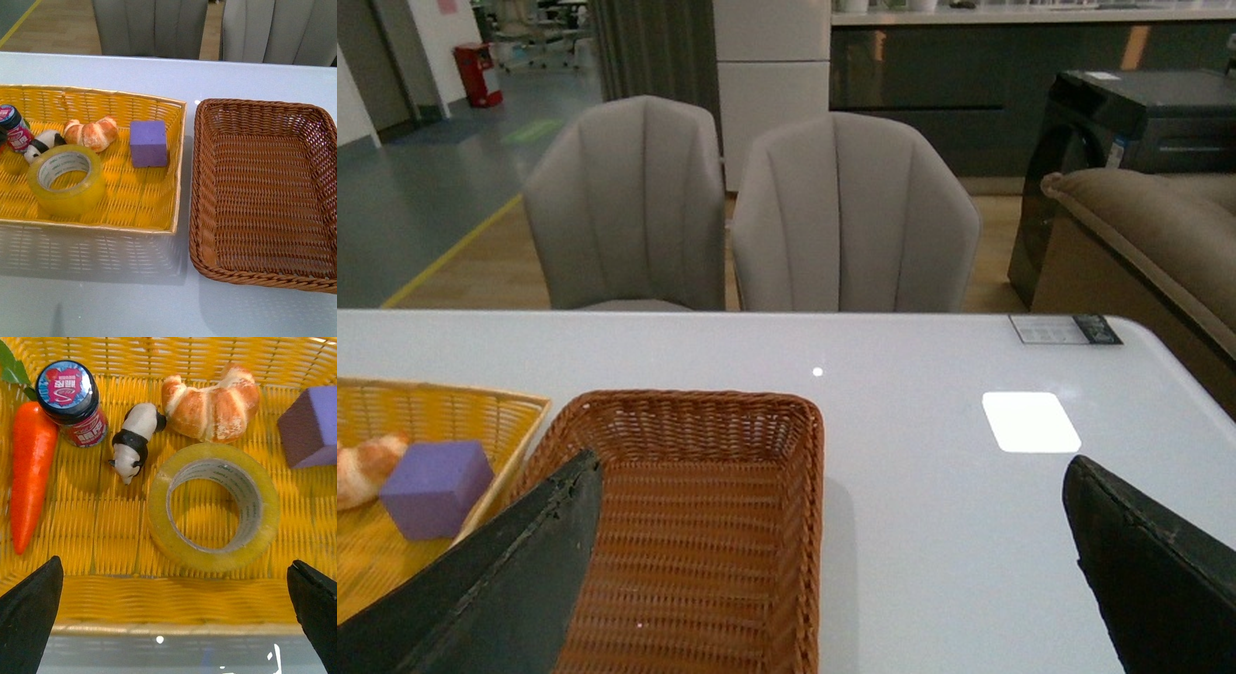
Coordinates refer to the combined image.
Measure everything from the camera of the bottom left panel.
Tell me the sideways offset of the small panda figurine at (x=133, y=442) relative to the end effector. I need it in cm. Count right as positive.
-2.0
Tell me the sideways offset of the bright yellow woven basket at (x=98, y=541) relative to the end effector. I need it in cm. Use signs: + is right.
-5.4
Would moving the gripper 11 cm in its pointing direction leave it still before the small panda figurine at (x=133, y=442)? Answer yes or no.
Yes.
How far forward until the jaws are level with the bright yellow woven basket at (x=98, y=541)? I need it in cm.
13.7
